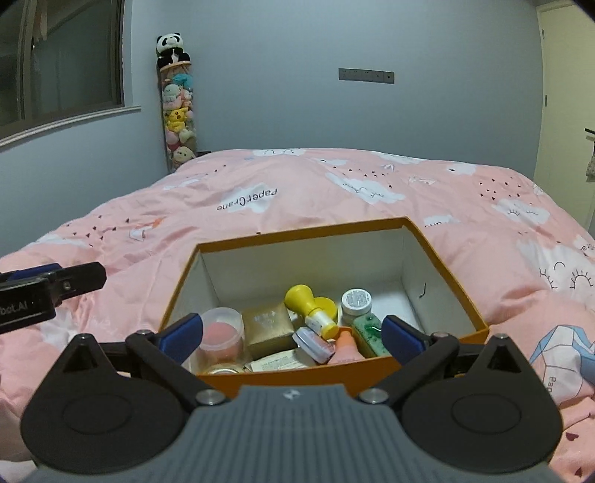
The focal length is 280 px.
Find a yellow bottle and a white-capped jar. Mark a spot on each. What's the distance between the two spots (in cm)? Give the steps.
Yellow bottle: pixel (298, 297), depth ≈ 34.7 cm
White-capped jar: pixel (356, 301), depth ≈ 35.2 cm
Offset across the image ≈ 7.5 cm
Depth offset = 35.2 − 34.7 = 0.5 cm
Distance = √(offset across the image² + depth offset²) = √(7.5² + 0.5²) = 7.5 cm
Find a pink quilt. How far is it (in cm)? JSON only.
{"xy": [523, 260], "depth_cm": 30.7}
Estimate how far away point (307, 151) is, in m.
1.296
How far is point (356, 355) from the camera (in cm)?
28.3
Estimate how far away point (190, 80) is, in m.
1.816
